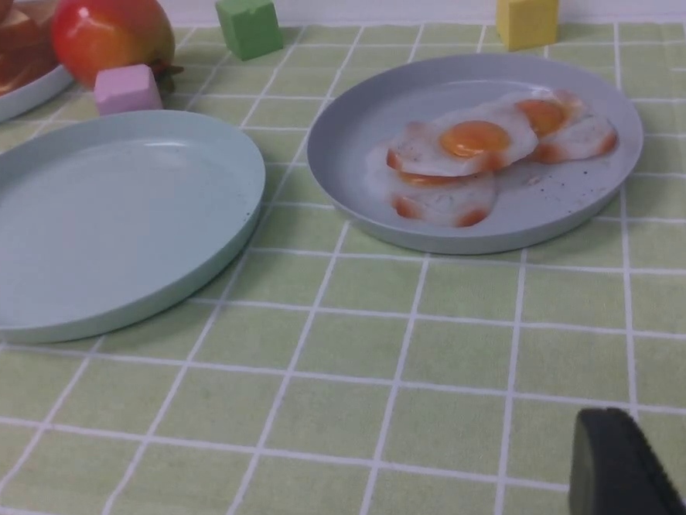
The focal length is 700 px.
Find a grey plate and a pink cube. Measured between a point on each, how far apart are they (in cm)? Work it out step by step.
Grey plate: at (434, 86), depth: about 46.5 cm
Pink cube: at (124, 91), depth: about 43.8 cm
Offset across the image: about 19.4 cm
Depth offset = 46.5 - 43.8 = 2.7 cm
Straight-line distance = sqrt(offset across the image^2 + depth offset^2) = sqrt(19.4^2 + 2.7^2) = 19.6 cm
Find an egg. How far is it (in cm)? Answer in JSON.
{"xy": [437, 200], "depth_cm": 37.2}
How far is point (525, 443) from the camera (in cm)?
26.9
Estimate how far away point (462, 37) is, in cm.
52.8
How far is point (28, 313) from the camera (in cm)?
34.5
